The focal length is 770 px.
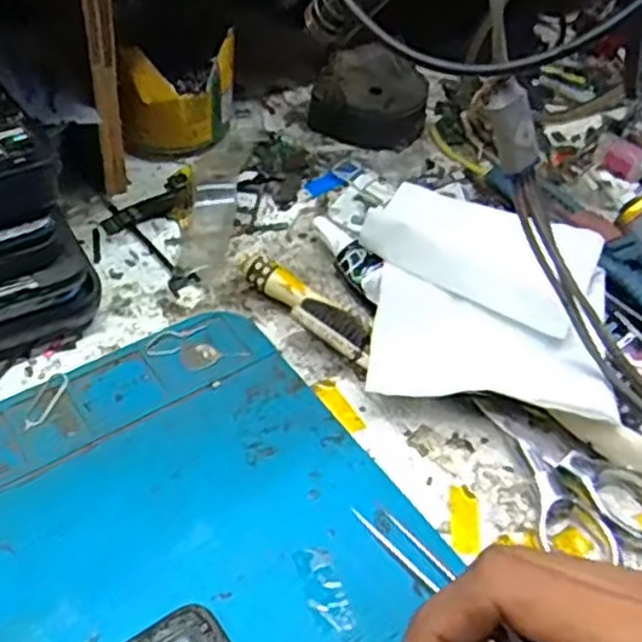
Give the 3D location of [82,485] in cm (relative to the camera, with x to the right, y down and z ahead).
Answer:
(-8.2, 5.6, 26.5)

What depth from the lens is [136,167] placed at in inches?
15.20

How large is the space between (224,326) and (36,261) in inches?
3.20

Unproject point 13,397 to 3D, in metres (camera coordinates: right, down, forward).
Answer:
(-0.115, 0.029, 0.286)

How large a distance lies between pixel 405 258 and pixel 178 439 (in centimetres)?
12.2

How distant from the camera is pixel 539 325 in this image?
310mm

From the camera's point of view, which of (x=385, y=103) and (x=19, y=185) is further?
(x=385, y=103)

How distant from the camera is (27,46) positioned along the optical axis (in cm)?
33.0

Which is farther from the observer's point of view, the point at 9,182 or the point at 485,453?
the point at 485,453

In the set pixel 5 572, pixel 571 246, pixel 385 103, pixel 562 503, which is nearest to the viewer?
pixel 5 572

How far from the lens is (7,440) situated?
0.272 m

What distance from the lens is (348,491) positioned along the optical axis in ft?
0.902

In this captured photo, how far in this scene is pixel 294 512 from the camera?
26.7 centimetres

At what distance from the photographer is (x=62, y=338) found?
0.305 m

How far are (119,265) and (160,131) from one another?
0.260ft

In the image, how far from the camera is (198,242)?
1.156ft

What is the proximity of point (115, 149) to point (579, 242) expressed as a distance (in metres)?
0.210

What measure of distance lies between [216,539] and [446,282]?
0.461 ft

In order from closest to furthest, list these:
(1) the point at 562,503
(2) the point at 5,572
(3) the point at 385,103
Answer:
(2) the point at 5,572, (1) the point at 562,503, (3) the point at 385,103

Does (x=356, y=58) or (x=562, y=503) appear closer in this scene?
(x=562, y=503)

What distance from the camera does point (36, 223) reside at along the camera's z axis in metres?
0.265

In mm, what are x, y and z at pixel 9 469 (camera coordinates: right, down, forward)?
(-107, 51, 265)

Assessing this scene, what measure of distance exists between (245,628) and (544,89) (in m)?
0.370
